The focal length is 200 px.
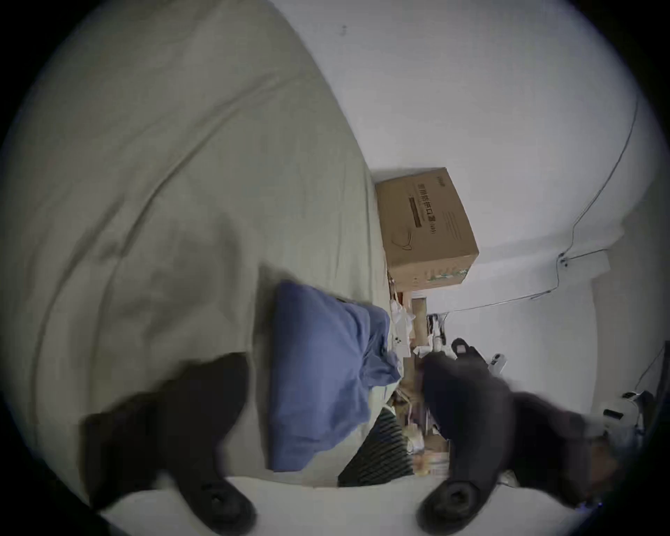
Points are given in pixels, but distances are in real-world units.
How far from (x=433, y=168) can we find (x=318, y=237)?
1177 millimetres

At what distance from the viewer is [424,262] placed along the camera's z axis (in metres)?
0.932

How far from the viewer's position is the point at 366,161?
103.9 cm

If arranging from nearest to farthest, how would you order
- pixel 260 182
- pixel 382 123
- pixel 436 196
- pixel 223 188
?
pixel 223 188 → pixel 260 182 → pixel 382 123 → pixel 436 196

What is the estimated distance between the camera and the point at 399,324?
0.965 metres

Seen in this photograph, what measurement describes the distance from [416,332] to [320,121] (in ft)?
6.425

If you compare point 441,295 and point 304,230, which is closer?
point 304,230

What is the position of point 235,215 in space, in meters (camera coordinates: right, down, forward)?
(-0.078, -0.042, 0.140)

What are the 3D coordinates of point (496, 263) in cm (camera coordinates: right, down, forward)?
(225.8, -6.9, 219.9)

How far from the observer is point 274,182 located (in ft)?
0.635

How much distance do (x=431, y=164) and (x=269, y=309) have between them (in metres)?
1.281

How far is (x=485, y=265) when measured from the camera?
226.2cm

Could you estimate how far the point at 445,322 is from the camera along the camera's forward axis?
2.949 meters

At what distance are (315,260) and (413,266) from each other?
0.831 meters

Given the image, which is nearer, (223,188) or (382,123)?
(223,188)

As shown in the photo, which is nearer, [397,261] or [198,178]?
[198,178]

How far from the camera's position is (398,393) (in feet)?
4.412

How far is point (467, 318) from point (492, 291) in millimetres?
631

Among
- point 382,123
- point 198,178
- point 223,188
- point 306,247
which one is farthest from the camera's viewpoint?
point 382,123

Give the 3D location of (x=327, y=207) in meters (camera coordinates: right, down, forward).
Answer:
(-0.013, -0.105, 0.327)

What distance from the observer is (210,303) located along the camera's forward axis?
10.8 cm

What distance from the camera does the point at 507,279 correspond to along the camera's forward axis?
8.399ft

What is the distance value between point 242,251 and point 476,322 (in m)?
3.705
